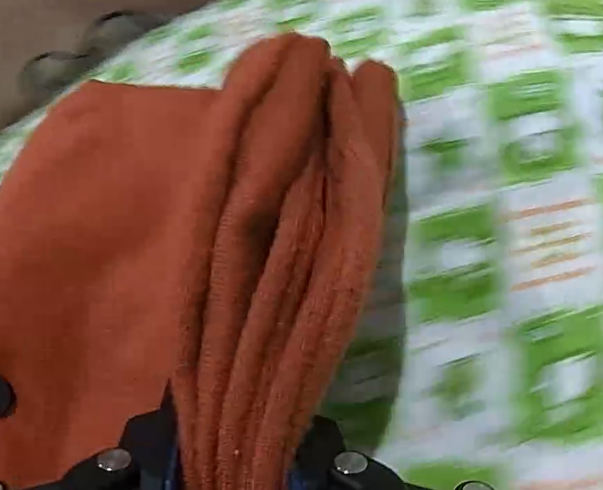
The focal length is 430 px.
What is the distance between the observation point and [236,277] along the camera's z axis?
0.10m

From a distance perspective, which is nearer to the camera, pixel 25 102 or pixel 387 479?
pixel 387 479

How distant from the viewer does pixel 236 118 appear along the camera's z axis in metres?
0.12

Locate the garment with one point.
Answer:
(107, 231)

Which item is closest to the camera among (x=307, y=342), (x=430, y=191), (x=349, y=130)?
(x=307, y=342)

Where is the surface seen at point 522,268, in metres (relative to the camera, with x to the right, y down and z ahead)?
(0.079, 0.007, 0.137)

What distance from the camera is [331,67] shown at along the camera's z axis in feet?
0.48

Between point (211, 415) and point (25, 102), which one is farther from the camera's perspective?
point (25, 102)

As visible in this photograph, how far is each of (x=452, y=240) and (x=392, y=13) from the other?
0.14 metres

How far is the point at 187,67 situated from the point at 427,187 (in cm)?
21.0

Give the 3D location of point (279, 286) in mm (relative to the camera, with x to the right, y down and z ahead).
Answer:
(-5, 9, 97)

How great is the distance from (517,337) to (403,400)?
4.6cm

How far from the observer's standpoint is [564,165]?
0.14 m

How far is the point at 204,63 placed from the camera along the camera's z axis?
281 millimetres

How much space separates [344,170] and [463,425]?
0.09 meters

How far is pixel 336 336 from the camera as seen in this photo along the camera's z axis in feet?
0.31

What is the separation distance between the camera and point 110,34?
0.33 meters

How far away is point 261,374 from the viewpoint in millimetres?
88
